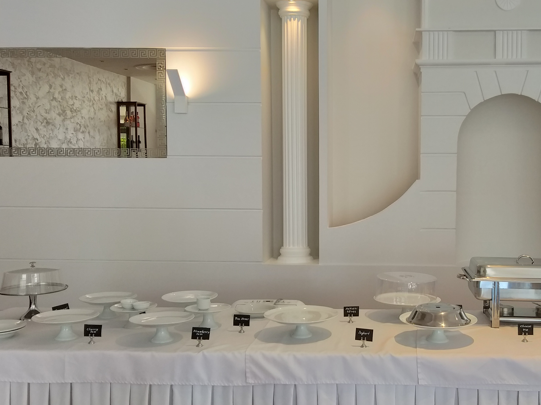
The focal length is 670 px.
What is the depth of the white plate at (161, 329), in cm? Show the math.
Opposite edges: (130, 320), (194, 315)
Real size ≈ 26.4 cm
Size in pixels = √((194 - 130)² + (320 - 315)²) = 64 px
Depth = focal length · real size / size in pixels = 670 · 26.4 / 64 = 276.4 cm
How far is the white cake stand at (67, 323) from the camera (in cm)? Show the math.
Opposite edges: (31, 319), (99, 312)
Real size ≈ 29.5 cm
Size in pixels = √((99 - 31)² + (319 - 312)²) = 68 px
Depth = focal length · real size / size in pixels = 670 · 29.5 / 68 = 290.7 cm
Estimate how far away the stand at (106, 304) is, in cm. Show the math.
Opposite edges: (80, 301), (136, 295)
Real size ≈ 27.6 cm
Size in pixels = √((136 - 80)² + (301 - 295)²) = 56 px
Depth = focal length · real size / size in pixels = 670 · 27.6 / 56 = 330.2 cm
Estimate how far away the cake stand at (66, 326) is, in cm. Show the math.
Opposite edges: (32, 319), (99, 313)
Real size ≈ 29.1 cm
Size in pixels = √((99 - 32)² + (319 - 313)²) = 67 px
Depth = focal length · real size / size in pixels = 670 · 29.1 / 67 = 291.0 cm
